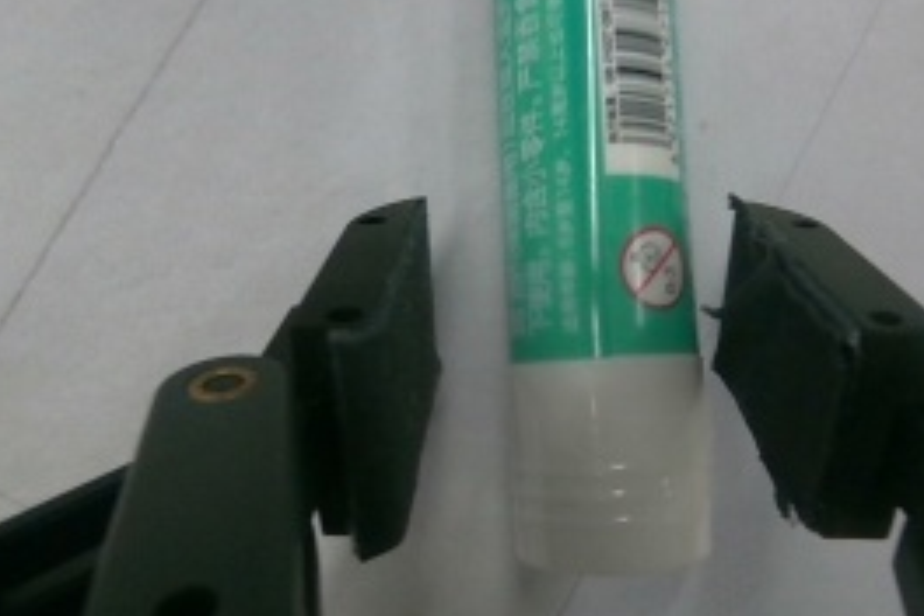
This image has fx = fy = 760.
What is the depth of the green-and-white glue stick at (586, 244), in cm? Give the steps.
Real size ≈ 2.3 cm
Edge pixels: (505, 248), (687, 241)
Apparent size = √((687 - 505)² + (248 - 241)²) = 182 px
Distance = focal length · real size / apparent size = 760 · 2.3 / 182 = 9.6 cm
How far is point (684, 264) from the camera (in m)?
0.095
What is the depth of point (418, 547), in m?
0.112
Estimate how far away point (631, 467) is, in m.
0.091
